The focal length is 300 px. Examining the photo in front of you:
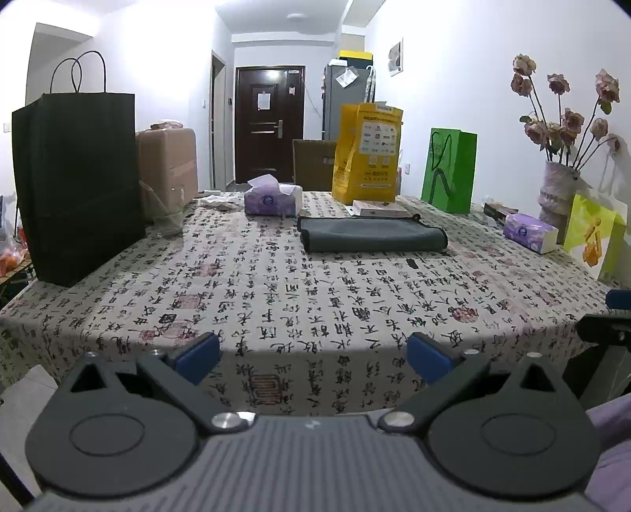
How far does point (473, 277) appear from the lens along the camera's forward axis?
0.464m

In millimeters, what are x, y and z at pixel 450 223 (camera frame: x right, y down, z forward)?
(373, -107, 745)

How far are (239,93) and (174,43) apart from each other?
2.294 meters

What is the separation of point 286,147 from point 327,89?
73.97 inches

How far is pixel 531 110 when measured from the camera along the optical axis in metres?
0.802

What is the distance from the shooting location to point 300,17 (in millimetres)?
3061

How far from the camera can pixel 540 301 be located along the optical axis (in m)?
0.389

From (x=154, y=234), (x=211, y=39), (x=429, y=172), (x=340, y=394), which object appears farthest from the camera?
(x=211, y=39)

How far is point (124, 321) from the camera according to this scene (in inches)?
12.54

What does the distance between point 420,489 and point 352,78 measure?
359.6 cm

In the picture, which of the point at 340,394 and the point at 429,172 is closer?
the point at 340,394

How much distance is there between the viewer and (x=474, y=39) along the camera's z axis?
3.359 ft

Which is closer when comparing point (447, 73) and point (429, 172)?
point (429, 172)

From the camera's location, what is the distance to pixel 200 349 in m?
0.116

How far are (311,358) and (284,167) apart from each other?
494.5cm

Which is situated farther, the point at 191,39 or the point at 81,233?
the point at 191,39

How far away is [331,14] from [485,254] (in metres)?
4.115

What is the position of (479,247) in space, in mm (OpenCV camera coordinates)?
(377, -34, 596)

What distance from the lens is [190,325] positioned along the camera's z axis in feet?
1.070

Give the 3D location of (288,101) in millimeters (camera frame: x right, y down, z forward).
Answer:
(-438, -2743, 4457)

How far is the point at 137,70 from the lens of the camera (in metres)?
1.765

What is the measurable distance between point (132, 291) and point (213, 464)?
42.4 cm

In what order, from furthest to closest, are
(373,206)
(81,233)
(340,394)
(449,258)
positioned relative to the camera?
1. (373,206)
2. (449,258)
3. (81,233)
4. (340,394)
